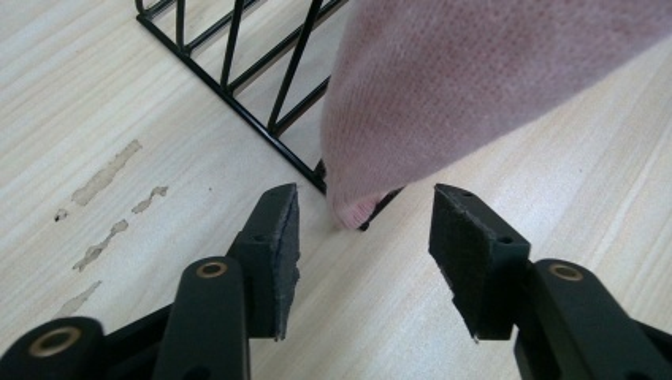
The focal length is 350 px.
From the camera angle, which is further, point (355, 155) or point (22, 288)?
point (22, 288)

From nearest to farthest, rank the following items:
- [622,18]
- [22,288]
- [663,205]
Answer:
[622,18] < [22,288] < [663,205]

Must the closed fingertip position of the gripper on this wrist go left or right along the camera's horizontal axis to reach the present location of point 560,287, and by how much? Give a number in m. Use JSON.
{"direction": "right", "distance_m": 0.032}

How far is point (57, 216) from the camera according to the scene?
158mm

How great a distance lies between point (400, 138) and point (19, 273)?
0.176 metres

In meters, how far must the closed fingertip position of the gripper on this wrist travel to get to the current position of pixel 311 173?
0.060

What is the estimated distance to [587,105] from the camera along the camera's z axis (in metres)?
0.194

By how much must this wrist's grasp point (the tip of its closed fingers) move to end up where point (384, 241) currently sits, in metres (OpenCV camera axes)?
(0.014, 0.017, 0.054)

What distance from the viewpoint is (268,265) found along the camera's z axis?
7.2 cm

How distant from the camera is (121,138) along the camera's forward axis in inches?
6.63

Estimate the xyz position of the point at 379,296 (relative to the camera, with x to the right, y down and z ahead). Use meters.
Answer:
(0.020, 0.050, 0.162)

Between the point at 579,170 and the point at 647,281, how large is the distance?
0.209 feet

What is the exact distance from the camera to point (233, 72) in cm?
18.1

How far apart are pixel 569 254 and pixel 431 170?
0.128 m

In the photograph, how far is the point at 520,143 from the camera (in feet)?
0.608

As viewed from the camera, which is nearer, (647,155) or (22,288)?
(22,288)

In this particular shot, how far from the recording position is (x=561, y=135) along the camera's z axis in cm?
18.8

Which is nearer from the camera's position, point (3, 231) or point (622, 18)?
point (622, 18)

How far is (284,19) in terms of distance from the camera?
191mm

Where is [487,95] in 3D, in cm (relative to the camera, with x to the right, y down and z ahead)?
(3.0, -1.9, 6.8)

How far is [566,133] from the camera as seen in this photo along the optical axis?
18.9 cm

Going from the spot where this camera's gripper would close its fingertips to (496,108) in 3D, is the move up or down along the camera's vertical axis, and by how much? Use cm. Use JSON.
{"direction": "up", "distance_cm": 2.4}

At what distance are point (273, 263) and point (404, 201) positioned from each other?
0.111 m

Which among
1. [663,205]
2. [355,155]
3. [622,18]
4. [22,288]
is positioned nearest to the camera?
[622,18]

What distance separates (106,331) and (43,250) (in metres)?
0.047

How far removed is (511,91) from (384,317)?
4.84 inches

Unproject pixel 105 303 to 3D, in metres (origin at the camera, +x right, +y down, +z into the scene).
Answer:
(-0.102, 0.050, 0.151)
